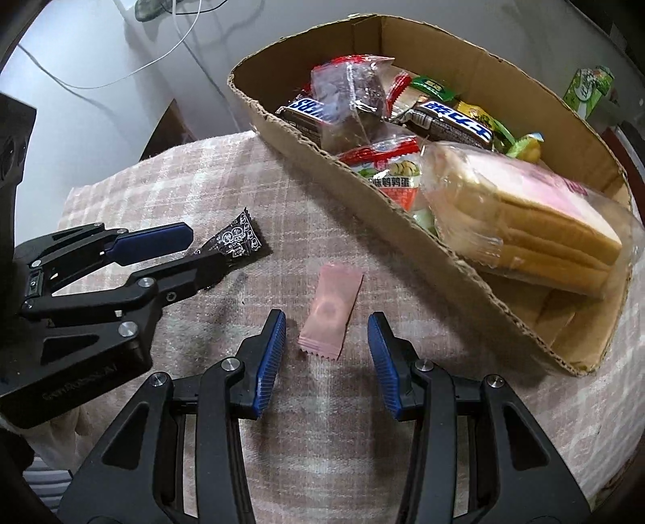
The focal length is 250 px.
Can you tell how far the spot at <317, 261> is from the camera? Around 13.7 centimeters.
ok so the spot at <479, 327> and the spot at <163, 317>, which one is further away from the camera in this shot The spot at <163, 317> is further away.
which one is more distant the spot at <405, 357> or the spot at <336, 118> Farther: the spot at <336, 118>
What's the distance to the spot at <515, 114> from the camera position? Somewhere near 12.8 centimeters.
